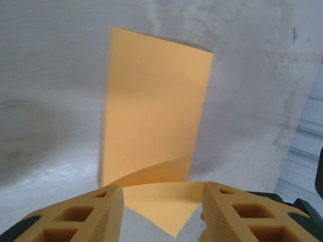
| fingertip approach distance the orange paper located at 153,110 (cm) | 6.3 |
